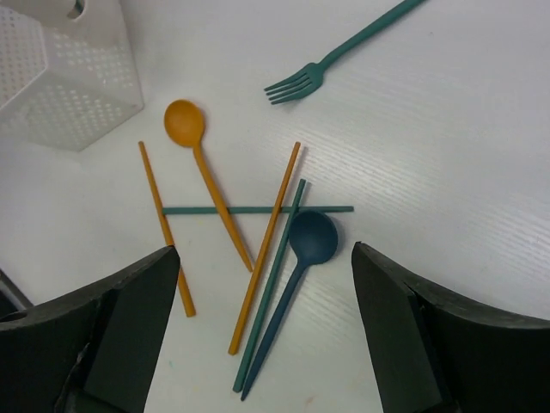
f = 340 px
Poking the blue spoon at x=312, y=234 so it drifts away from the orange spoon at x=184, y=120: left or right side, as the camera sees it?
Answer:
Left.
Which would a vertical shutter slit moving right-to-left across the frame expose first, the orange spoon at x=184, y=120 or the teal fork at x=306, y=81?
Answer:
The teal fork.
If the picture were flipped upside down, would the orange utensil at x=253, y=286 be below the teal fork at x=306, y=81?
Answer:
No.
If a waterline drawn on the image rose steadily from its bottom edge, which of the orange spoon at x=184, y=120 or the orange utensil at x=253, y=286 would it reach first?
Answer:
The orange utensil.
